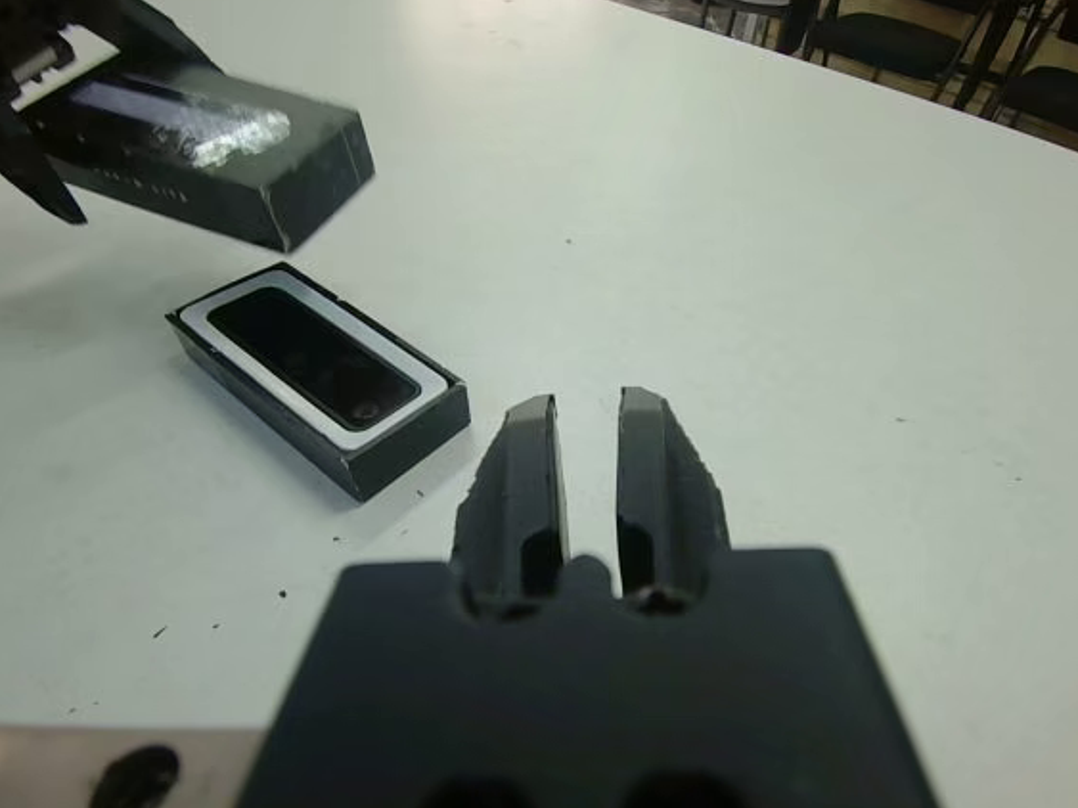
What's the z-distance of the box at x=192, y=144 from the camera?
roughly 19.5 centimeters

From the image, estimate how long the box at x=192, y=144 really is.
roughly 12.1 centimeters

